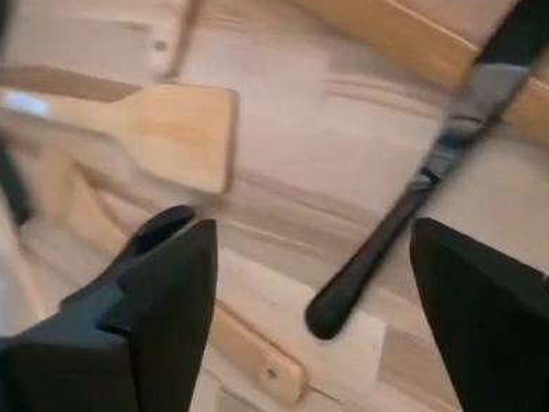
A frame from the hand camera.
Input: How would you describe where the pale wooden handle at (271, 368) is, relative to the fingers, on all three gripper axes? Round it.
Output: left 1 inch, then down 6 inches, then forward 4 inches
Input: where's the dark handle at (328, 311) from the tool tip, lateral vertical and depth
Round it.
Output: right 1 inch, then down 4 inches, then forward 4 inches
Input: Tell me whether the long black utensil at (501, 70) is above or below the gripper axis in the wrist view, and how far. Round it.
Output: up 1 inch
Input: how far in front of the tool tip is the long black utensil at (501, 70), along the approach
Round it.
Output: about 3 inches
Input: Operator question: is the long black utensil at (501, 70) to the gripper's left in this view? (yes/no)
Output: no
